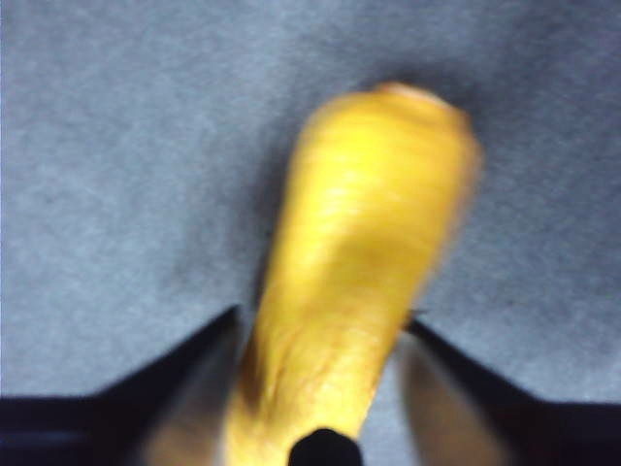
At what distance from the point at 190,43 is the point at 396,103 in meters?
0.058

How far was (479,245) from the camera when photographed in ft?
0.426

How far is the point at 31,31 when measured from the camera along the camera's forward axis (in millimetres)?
118

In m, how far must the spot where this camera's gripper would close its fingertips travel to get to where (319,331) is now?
0.028

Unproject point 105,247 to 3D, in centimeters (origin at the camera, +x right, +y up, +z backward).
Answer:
(-6.4, -0.5, -13.3)

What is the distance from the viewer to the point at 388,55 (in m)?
0.117

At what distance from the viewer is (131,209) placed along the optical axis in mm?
130

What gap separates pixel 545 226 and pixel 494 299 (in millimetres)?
26

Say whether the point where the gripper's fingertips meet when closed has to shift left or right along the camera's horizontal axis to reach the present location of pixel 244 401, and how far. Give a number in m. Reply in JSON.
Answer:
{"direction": "left", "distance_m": 0.019}

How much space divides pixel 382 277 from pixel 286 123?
51 millimetres

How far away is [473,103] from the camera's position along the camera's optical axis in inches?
4.71

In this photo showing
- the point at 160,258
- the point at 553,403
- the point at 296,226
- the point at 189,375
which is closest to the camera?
the point at 553,403

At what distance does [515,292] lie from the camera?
13.3 cm

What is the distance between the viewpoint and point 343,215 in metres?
0.105

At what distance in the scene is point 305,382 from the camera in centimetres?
10.6

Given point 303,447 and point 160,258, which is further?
point 160,258

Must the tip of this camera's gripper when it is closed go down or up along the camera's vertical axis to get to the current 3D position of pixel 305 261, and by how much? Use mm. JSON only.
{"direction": "up", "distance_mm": 18}

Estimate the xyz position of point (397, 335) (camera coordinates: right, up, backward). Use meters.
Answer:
(0.020, -0.027, -0.113)

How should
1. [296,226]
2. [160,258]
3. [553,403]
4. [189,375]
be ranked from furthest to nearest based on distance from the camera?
1. [160,258]
2. [296,226]
3. [189,375]
4. [553,403]

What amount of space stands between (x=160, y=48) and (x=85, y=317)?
8.5cm

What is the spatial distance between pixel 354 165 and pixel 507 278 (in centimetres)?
6.3

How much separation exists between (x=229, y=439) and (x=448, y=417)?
6.1cm

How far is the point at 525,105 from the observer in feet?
0.392

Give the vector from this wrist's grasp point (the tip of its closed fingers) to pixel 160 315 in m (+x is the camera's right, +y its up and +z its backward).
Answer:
(-0.050, 0.000, -0.005)

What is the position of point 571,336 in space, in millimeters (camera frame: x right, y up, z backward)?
(79, -33, -137)

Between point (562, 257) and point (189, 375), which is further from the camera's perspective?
point (562, 257)
